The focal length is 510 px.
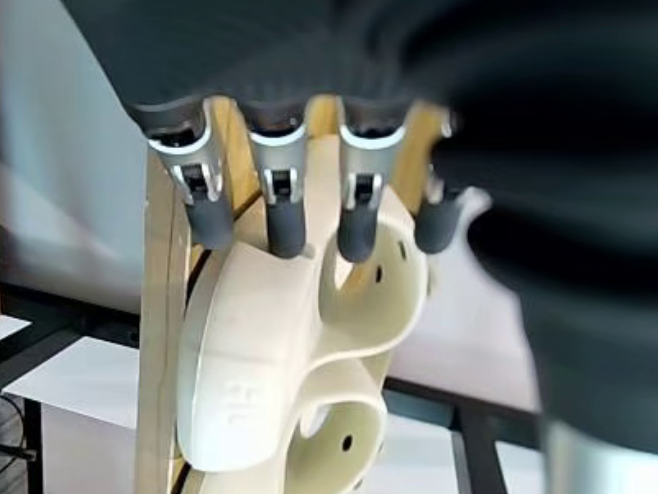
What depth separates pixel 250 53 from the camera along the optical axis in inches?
3.25

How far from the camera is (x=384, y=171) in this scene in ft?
0.492

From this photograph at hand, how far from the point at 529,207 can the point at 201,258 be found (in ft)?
0.378

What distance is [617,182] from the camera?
0.217 ft

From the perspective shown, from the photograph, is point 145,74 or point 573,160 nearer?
point 573,160

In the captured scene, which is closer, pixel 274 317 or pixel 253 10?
pixel 253 10

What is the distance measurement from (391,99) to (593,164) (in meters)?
0.035

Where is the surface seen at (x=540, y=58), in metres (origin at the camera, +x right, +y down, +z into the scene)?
(0.026, -0.023, 0.066)

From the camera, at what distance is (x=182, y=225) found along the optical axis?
155 millimetres

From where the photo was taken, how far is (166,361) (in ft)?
0.546

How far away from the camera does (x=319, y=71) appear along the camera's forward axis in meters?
0.085

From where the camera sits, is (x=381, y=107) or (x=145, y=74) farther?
(x=381, y=107)

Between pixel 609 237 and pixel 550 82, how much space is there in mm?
24

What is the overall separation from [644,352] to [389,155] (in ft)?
0.275

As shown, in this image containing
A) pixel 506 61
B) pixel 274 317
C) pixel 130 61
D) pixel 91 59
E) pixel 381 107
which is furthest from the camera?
pixel 91 59

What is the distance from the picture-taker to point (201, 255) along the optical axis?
0.165 metres

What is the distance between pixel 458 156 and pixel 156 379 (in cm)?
12.9

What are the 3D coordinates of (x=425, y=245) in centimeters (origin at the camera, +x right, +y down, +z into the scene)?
(3.5, 0.0, 18.4)

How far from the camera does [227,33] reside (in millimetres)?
81

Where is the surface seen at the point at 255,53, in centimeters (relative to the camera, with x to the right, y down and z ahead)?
(-1.1, -2.8, 8.3)

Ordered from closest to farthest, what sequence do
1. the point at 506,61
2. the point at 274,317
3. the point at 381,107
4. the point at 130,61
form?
the point at 506,61
the point at 130,61
the point at 381,107
the point at 274,317

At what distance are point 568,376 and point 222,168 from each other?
10.1 centimetres

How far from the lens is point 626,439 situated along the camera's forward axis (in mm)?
95
